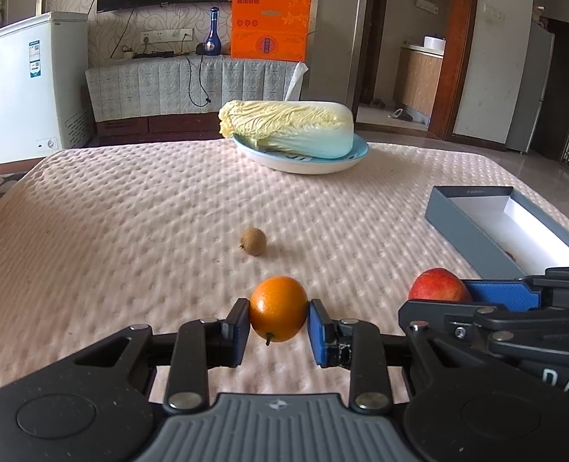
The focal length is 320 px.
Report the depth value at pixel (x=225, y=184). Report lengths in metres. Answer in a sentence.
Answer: The z-distance from the camera to pixel (x=225, y=184) is 0.378 metres.
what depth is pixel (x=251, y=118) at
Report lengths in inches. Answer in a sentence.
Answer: From where the picture was taken, pixel (x=251, y=118) is about 16.7 inches away.
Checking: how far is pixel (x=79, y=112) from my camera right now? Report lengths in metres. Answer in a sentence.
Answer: Relative to the camera, pixel (x=79, y=112) sits at a depth of 1.463 metres.
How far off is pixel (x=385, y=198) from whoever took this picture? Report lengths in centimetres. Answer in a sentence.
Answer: From where the picture was taken, pixel (x=385, y=198) is about 38.7 centimetres away.
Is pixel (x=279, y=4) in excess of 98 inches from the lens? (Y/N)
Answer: N
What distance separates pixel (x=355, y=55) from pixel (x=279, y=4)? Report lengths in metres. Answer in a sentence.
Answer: The vector from pixel (x=355, y=55) to pixel (x=279, y=4) has a length of 0.798 metres.
